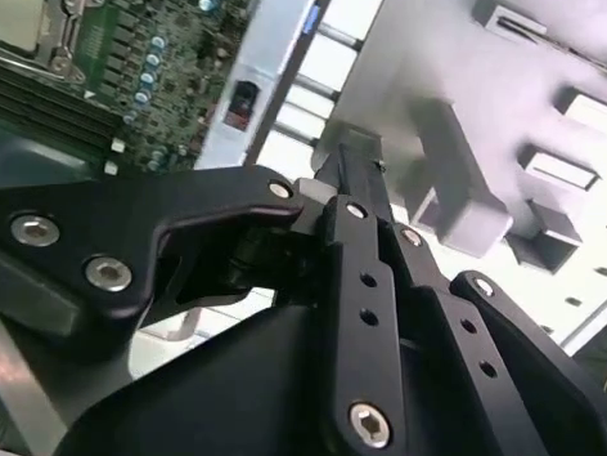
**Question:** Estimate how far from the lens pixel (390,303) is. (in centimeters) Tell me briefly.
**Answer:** Depth: 9.4 cm.

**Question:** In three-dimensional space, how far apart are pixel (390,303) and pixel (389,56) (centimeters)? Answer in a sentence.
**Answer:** They're about 27.7 cm apart.

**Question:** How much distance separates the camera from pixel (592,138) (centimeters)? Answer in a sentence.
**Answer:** The camera is 35.7 cm from pixel (592,138).

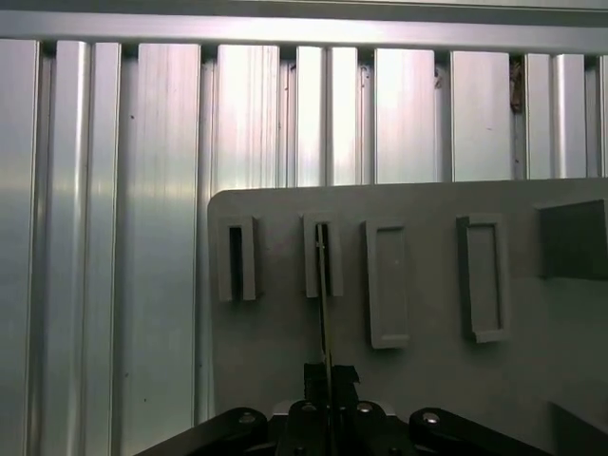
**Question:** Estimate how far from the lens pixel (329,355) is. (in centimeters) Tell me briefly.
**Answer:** Depth: 15.6 cm.

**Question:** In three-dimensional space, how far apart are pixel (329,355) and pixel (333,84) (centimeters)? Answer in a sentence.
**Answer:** They're about 13.2 cm apart.

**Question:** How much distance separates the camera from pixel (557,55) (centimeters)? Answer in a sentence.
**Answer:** The camera is 19.5 cm from pixel (557,55).

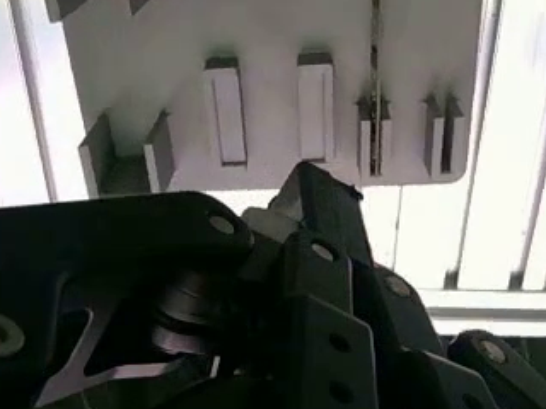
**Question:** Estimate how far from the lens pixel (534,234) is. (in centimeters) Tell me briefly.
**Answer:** Depth: 39.8 cm.

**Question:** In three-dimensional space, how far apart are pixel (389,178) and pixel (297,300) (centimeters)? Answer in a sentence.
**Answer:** They're about 28.1 cm apart.

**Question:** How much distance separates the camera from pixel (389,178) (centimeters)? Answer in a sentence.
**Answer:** The camera is 37.4 cm from pixel (389,178).

